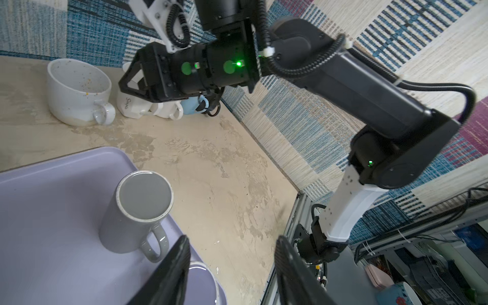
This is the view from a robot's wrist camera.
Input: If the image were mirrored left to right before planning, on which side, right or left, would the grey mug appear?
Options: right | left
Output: right
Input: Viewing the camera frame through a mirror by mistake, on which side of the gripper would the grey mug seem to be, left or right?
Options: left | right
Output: right
